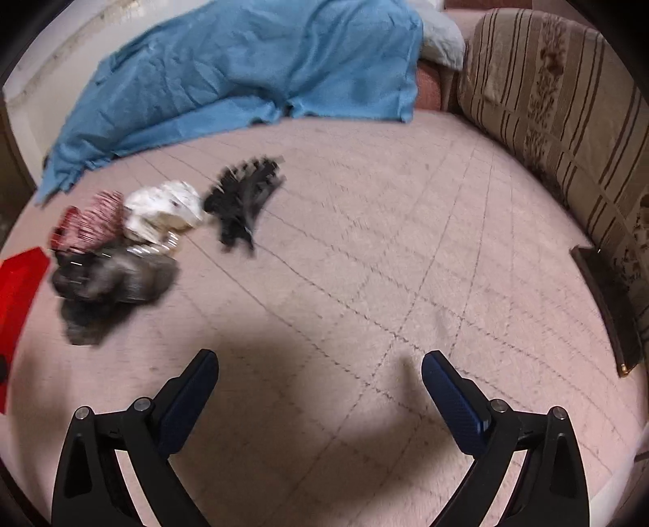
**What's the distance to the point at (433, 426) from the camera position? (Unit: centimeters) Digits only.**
10.4

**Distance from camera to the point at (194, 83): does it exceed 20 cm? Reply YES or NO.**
YES

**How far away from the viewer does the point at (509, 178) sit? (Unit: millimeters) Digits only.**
251

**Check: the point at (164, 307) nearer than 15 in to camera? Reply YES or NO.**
YES

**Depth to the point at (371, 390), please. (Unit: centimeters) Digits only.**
12.0

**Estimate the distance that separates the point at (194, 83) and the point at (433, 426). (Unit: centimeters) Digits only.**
57.9

